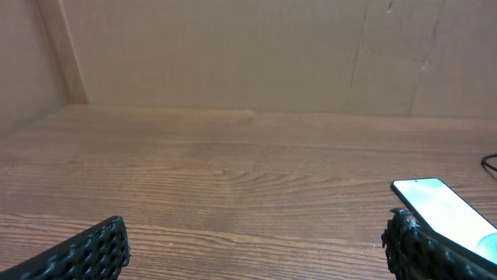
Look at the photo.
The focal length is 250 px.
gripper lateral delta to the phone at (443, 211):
Right by 0.247 m.
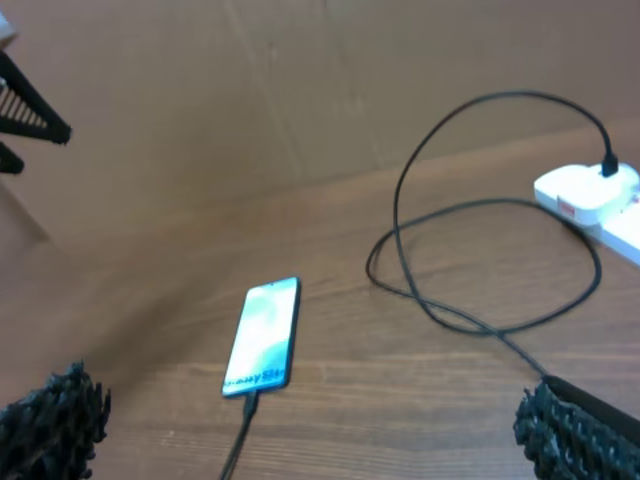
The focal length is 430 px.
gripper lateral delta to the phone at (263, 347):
Left by 0.068 m.
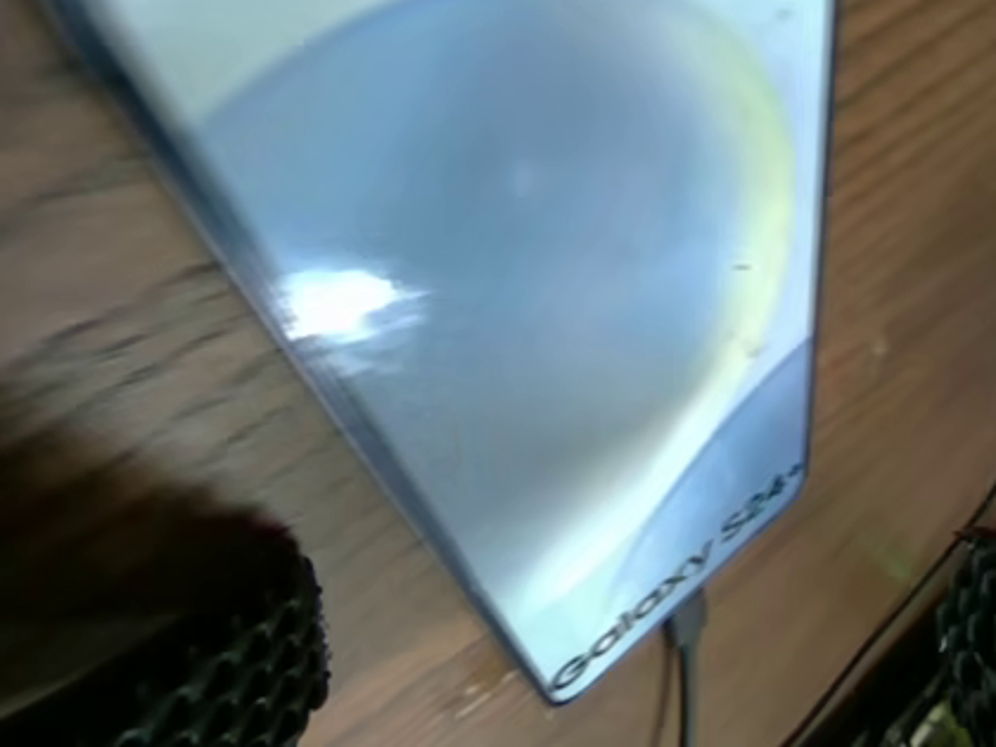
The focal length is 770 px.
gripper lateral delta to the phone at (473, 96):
Left by 0.011 m.
